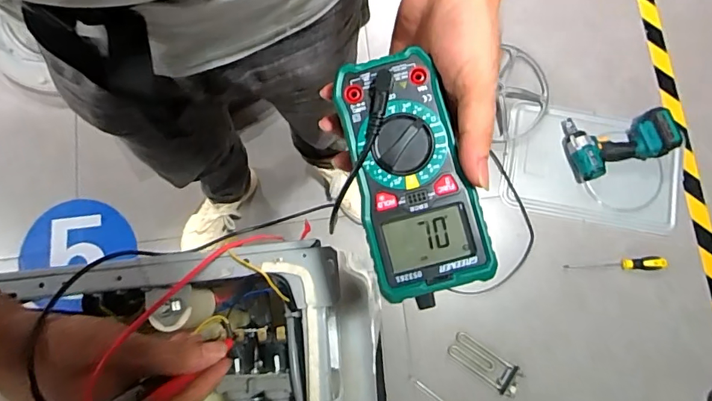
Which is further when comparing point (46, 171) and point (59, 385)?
point (46, 171)

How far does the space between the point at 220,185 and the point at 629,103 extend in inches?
40.74

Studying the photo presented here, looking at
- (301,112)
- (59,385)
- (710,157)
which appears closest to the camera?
(59,385)

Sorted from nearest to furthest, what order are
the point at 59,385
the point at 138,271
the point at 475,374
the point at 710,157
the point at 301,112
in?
the point at 59,385 → the point at 138,271 → the point at 301,112 → the point at 475,374 → the point at 710,157

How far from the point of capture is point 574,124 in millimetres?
1143

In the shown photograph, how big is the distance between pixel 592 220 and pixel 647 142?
0.23 metres

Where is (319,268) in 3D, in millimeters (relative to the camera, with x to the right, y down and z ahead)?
(-28, 51, 358)

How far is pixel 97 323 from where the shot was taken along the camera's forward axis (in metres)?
0.28

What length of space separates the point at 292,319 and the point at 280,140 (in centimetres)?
87.0

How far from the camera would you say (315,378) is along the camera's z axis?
1.136 ft

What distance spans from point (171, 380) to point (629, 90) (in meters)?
1.28

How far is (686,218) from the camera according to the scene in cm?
113.3

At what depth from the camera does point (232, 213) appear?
112.1 cm

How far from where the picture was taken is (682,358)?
1.11 metres

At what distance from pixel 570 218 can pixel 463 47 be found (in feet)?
3.42

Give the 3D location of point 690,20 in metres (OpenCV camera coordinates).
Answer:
(1.008, -0.544, 1.357)

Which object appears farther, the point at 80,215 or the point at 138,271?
the point at 80,215

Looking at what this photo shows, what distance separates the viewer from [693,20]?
1.35m

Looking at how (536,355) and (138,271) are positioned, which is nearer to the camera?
(138,271)

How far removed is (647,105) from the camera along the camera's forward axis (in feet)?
3.79

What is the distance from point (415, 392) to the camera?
1.12 meters

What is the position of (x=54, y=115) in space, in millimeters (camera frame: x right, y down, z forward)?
(-779, -221, 1207)

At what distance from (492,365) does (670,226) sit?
21.76 inches
